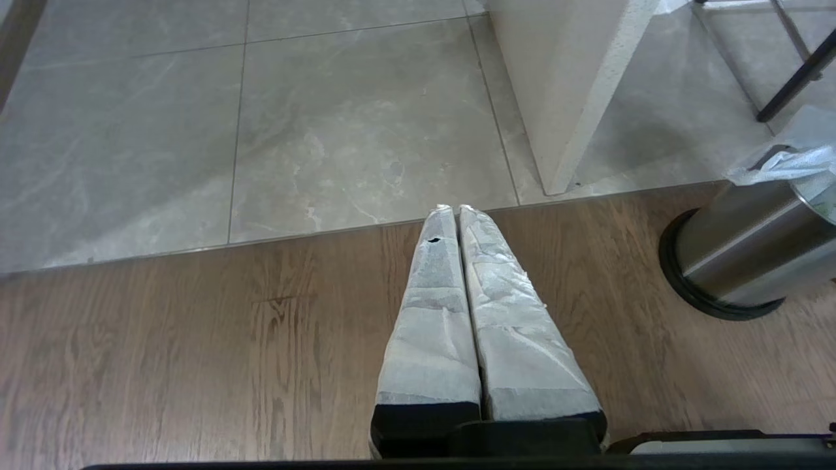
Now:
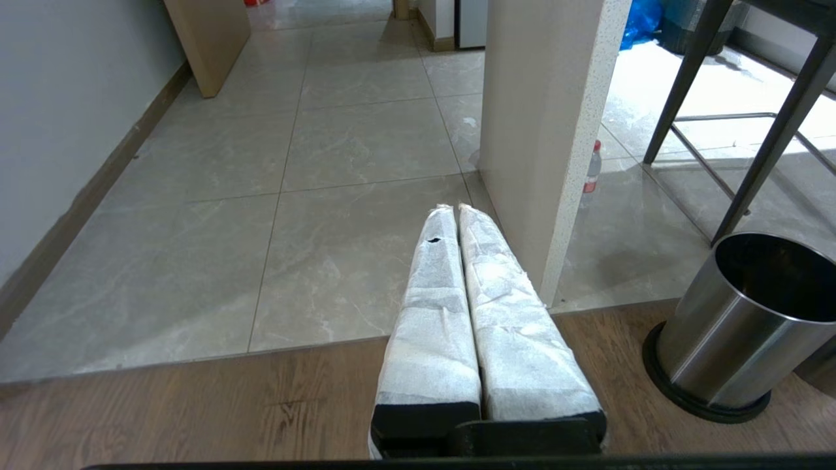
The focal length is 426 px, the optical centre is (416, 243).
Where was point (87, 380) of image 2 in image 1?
[59, 276]
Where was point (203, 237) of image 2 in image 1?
[160, 103]
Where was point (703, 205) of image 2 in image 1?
[758, 62]
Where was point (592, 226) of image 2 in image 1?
[620, 90]
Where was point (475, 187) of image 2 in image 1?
[483, 36]
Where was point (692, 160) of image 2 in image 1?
[758, 0]
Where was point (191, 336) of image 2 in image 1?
[163, 226]
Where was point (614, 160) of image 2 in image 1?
[658, 0]
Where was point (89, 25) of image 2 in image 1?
out of view
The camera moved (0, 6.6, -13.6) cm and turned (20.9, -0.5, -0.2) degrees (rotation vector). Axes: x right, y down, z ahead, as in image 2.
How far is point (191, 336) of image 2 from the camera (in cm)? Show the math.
Match in image 1: (163, 226)
Lens distortion: small
Without the rotation = (163, 226) rotated by (-20.9, 0.5, 0.2) degrees = (154, 385)
Parallax in y = 385 − 336 = 49 px
Pixels from centre = 385 − 243 = 142 px
Depth = (focal length × move down − pixels from centre × move ahead) / parallax = (426 × 6.6 − 142 × (-13.6)) / 49 = (2811.6 − (-1931.2)) / 49 = 4742.8 / 49 = 96.8 cm
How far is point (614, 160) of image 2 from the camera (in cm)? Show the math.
Match in image 1: (658, 0)
Lens distortion: small
Without the rotation = (658, 0) rotated by (-20.9, 0.5, 0.2) degrees = (634, 177)
Parallax in x = 634 − 614 = 20 px
Pixels from centre = 634 − 416 = 218 px
Depth = (focal length × move right − pixels from centre × move ahead) / parallax = (426 × 0 − 218 × (-13.6)) / 20 = (0 − (-2964.8)) / 20 = 2964.8 / 20 = 148.2 cm
